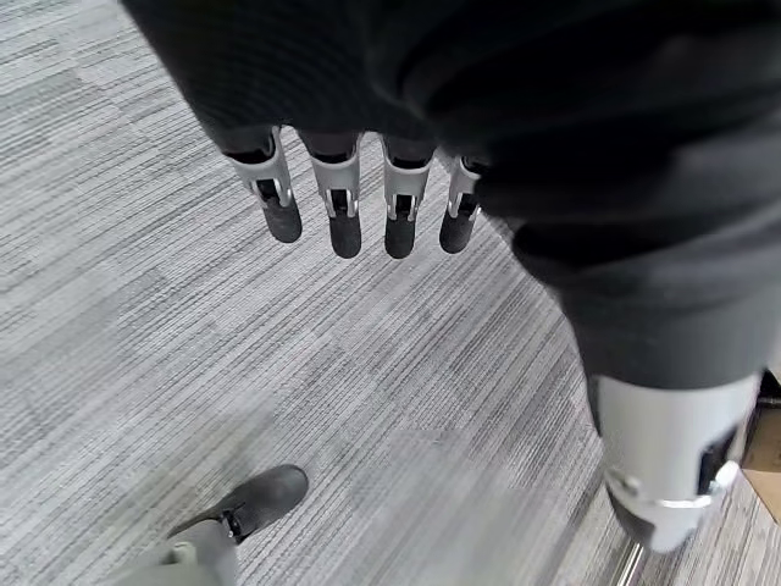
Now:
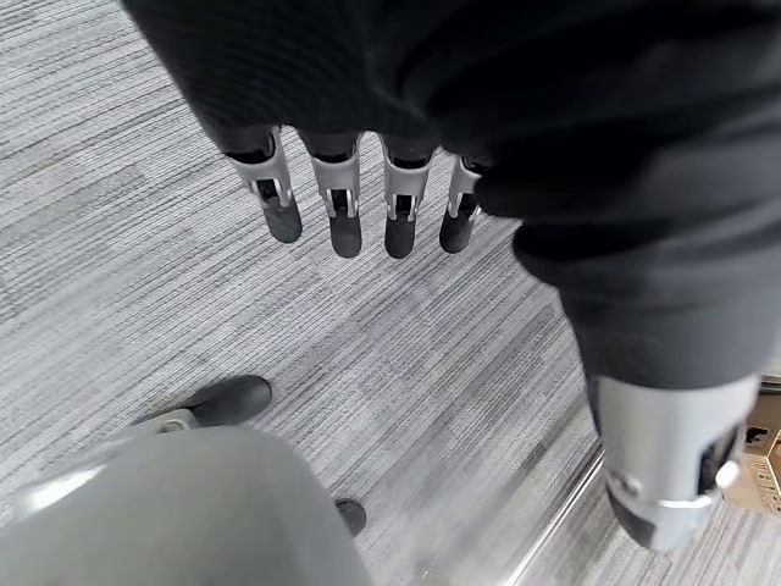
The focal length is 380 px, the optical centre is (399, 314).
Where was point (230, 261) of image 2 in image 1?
[253, 349]
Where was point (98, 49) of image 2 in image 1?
[112, 165]
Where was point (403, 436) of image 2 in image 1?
[444, 506]
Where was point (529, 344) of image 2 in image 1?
[556, 390]
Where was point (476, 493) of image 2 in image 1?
[527, 558]
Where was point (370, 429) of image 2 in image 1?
[409, 503]
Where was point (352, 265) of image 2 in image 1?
[371, 335]
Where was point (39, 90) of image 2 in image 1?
[59, 211]
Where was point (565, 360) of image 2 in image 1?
hidden
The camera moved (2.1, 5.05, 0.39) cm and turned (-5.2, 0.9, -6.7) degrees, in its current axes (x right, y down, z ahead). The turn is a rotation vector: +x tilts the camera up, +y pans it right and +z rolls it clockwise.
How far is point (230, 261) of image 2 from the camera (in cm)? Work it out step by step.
Same point in image 1: (253, 349)
Lens distortion: small
With the camera's turn undone = (253, 349) rotated by (5.2, -0.9, 6.7) degrees = (245, 297)
Parallax in y = 297 - 261 = 36 px
Pixels from centre = 297 - 314 = -17 px
Depth = (focal length * move down - pixels from centre * move ahead) / parallax = (380 * 5.05 - (-17) * 0.39) / 36 = (1919 - (-6.63)) / 36 = 1925.63 / 36 = 53.5 cm
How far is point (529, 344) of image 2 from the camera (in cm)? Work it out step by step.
Same point in image 1: (556, 390)
Lens distortion: small
With the camera's turn undone = (556, 390) rotated by (5.2, -0.9, 6.7) degrees = (539, 371)
Parallax in y = 371 - 344 = 27 px
Pixels from centre = 371 - 314 = 57 px
Depth = (focal length * move down - pixels from centre * move ahead) / parallax = (380 * 5.05 - 57 * 0.39) / 27 = (1919 - 22.23) / 27 = 1896.77 / 27 = 70.3 cm
